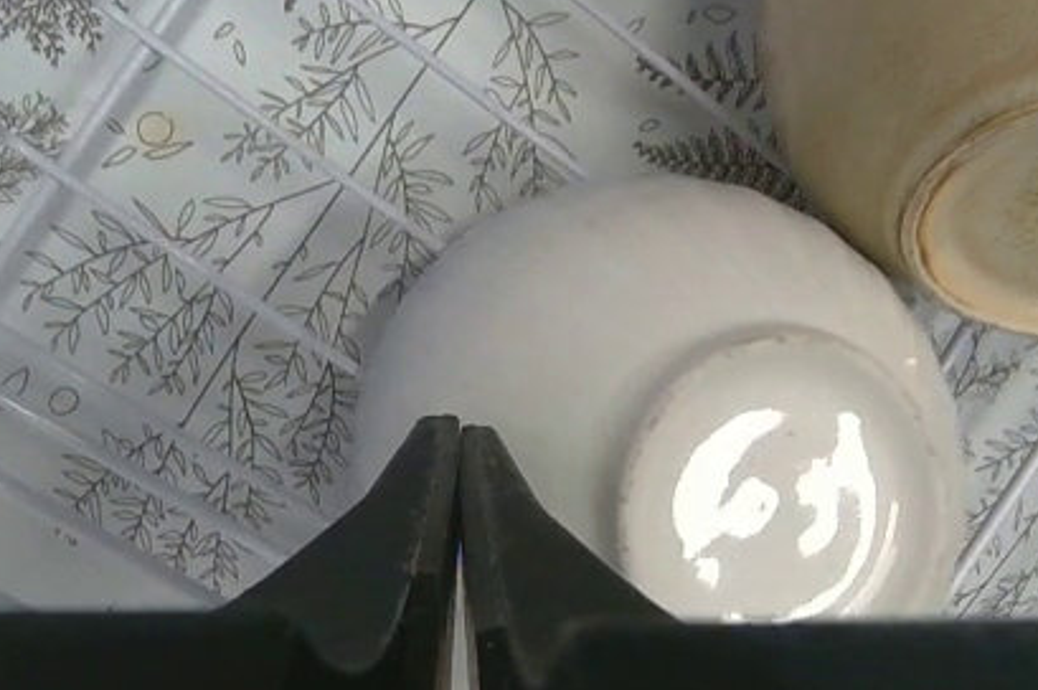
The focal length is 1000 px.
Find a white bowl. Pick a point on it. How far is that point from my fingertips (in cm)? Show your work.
Where the fingertips would meet: pixel (458, 444), depth ~ 14.9 cm
White bowl: pixel (709, 389), depth ~ 14.1 cm
Forward = object depth - fingertip depth = 14.1 - 14.9 = -0.8 cm
Right of the fingertips ~ 3.6 cm
Down from the fingertips ~ -0.9 cm
Distance = sqrt(forward**2 + right**2 + down**2) = sqrt((-0.8)**2 + 3.6**2 + (-0.9)**2) = 3.8 cm
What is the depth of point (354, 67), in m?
0.221
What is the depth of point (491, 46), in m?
0.227
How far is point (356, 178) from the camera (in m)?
0.224
